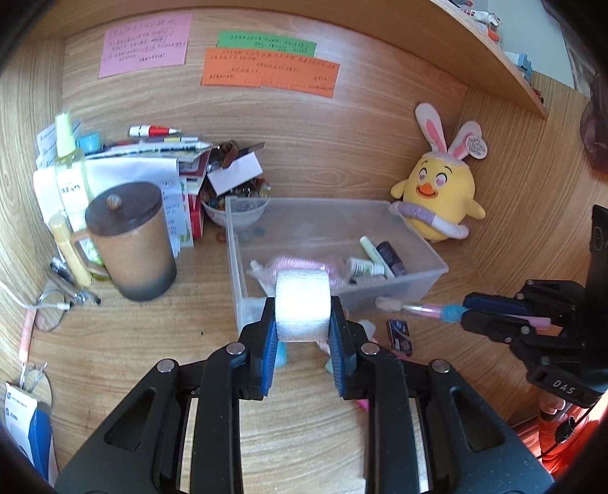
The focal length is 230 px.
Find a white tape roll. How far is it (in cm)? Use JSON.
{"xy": [302, 306], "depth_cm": 10.5}
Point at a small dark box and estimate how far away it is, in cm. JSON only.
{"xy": [399, 333], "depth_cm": 25.4}
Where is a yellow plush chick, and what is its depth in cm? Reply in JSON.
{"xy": [441, 194], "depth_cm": 36.4}
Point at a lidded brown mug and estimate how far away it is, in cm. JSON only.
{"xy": [131, 243], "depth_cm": 17.2}
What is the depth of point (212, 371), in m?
0.07
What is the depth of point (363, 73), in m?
0.31
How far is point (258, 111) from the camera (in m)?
0.32
